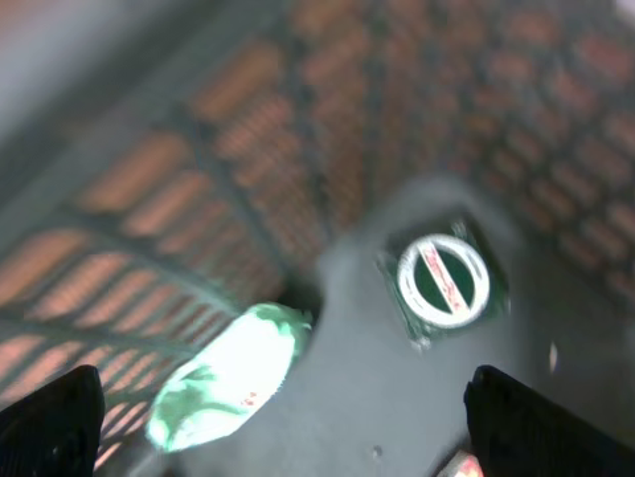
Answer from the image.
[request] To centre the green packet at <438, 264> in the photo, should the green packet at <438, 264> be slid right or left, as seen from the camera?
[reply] left
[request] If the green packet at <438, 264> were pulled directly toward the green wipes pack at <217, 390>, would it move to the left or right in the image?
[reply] left
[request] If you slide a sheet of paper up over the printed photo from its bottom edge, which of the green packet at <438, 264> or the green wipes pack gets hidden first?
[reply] the green wipes pack
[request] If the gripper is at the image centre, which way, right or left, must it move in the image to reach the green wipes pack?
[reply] left
